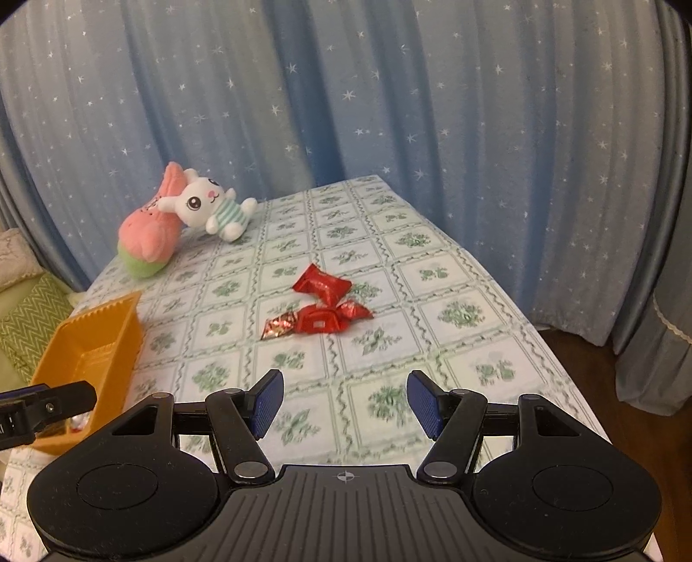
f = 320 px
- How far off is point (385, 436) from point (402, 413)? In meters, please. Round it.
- approx 0.03m
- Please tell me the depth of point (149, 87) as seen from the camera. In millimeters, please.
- It's roughly 704mm from the lens.
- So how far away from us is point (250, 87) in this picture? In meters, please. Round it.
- It's roughly 0.64m from the lens.
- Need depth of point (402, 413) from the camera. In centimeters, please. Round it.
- That's 28cm.
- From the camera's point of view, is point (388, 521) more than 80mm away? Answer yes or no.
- No.
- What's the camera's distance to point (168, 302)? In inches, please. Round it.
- Close to 20in.
